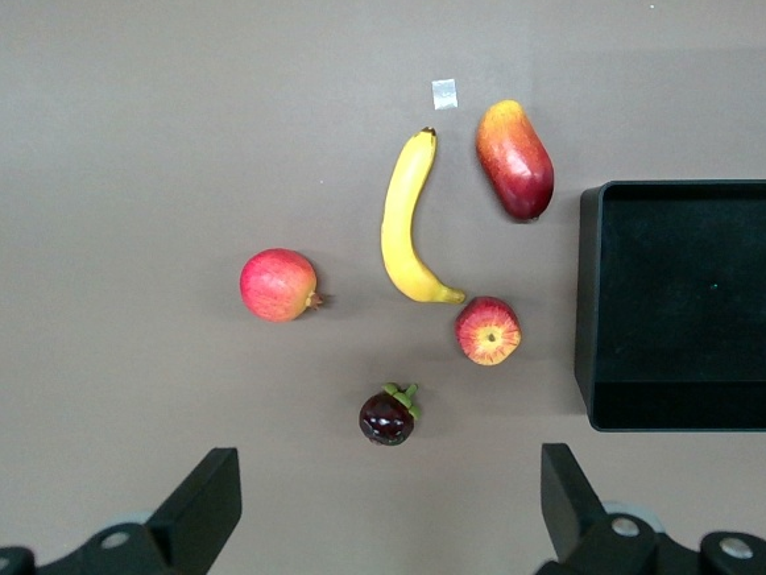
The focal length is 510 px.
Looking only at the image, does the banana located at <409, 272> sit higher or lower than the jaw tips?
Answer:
Higher.
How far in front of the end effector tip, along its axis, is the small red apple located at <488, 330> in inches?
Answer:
14.1 in.
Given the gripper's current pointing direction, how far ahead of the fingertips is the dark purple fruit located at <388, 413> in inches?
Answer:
14.9 in.
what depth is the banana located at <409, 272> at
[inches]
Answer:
21.4 in.
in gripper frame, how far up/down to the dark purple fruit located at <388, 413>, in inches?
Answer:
Down 5.3 in.
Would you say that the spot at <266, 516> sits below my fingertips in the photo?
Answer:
Yes.
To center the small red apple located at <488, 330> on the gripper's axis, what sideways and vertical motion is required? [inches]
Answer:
Right 2.9 in and down 1.4 in.
